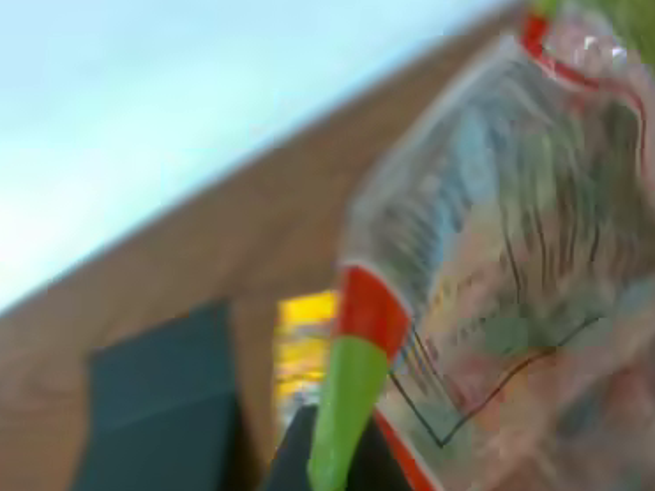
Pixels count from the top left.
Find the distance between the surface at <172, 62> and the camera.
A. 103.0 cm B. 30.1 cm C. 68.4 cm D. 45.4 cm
D
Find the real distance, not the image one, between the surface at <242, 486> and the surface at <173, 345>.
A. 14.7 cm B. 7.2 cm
A
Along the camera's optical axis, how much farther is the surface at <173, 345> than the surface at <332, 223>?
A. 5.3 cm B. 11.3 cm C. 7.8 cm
C
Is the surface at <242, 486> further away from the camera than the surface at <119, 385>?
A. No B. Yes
A
